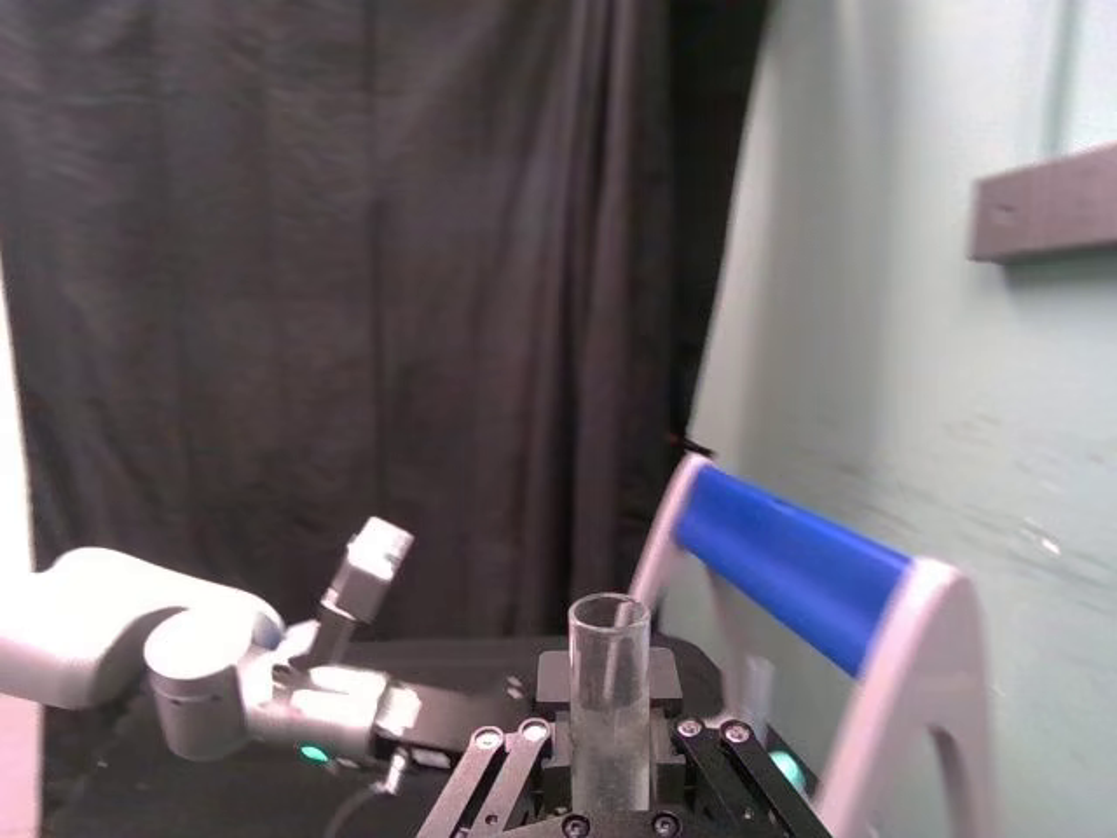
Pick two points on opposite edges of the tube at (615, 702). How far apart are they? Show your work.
True span ~ 1.6 cm
Opposite edges: (572, 703), (649, 702)
Span in pixels = sqrt((649 - 572)**2 + (703 - 702)**2) = 77 px
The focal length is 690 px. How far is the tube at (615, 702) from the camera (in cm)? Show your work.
Distance from the camera = focal length * true span / span in pixels = 690 * 1.6 / 77 = 14.3 cm
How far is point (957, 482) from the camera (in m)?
0.79
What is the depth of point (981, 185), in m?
0.73
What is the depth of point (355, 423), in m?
1.26
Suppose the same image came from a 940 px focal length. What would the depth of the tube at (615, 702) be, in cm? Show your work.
Distance from the camera = focal length * true span / span in pixels = 940 * 1.6 / 77 = 19.5 cm
